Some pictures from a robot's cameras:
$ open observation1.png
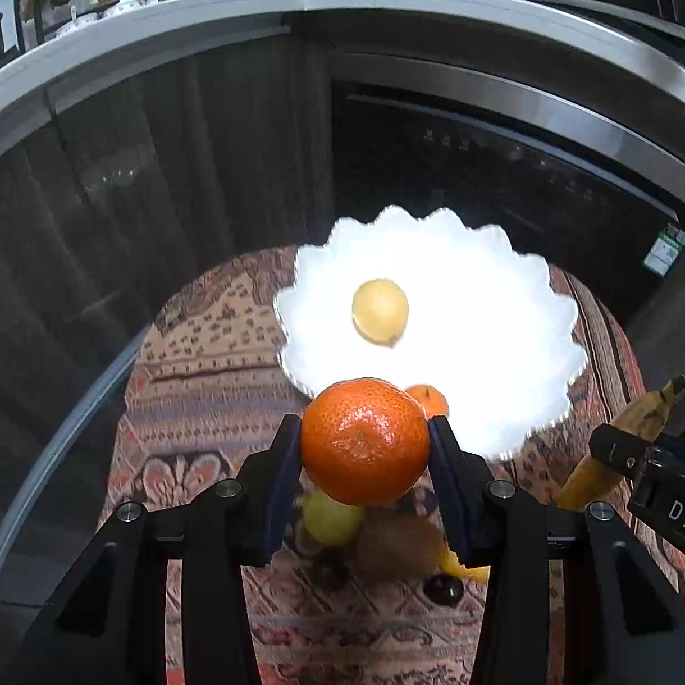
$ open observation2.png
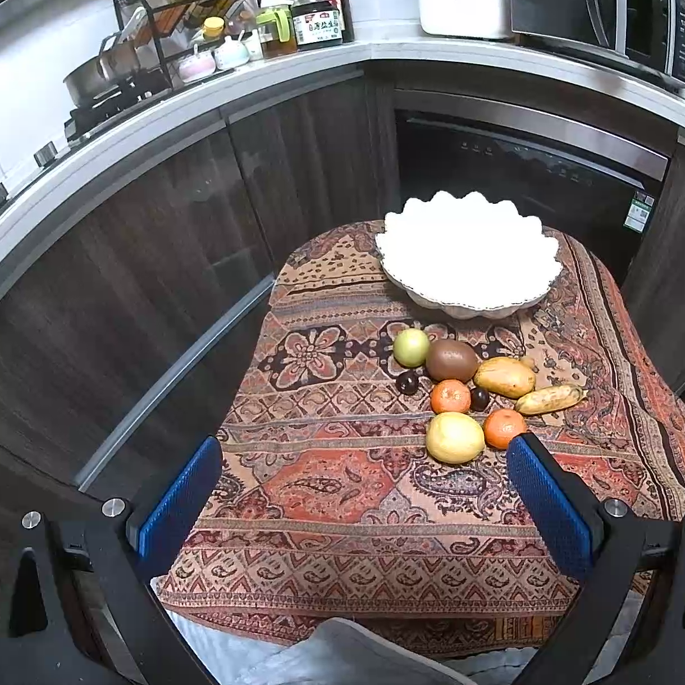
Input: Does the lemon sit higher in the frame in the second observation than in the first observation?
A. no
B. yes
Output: A.
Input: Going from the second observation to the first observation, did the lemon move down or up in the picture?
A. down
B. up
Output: B.
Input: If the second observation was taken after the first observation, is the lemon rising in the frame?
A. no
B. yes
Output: A.
